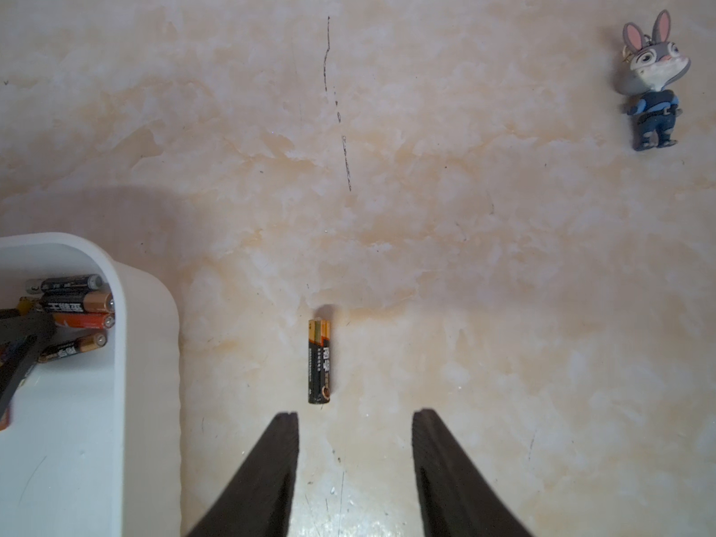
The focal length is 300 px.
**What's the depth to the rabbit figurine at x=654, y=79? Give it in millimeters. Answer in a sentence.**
The camera sees the rabbit figurine at x=654, y=79 at a depth of 206 mm.

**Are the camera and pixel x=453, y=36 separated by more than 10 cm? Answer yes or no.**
yes

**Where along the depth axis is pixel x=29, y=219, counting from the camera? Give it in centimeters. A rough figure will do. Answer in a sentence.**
Seen from the camera, pixel x=29, y=219 lies at a depth of 23 cm.

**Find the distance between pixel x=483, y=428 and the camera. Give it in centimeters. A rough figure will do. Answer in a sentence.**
The range from the camera to pixel x=483, y=428 is 20 cm.

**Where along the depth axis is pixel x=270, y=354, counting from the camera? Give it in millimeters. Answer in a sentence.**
Pixel x=270, y=354 is at a depth of 209 mm.

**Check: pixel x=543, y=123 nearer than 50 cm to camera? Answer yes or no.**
yes

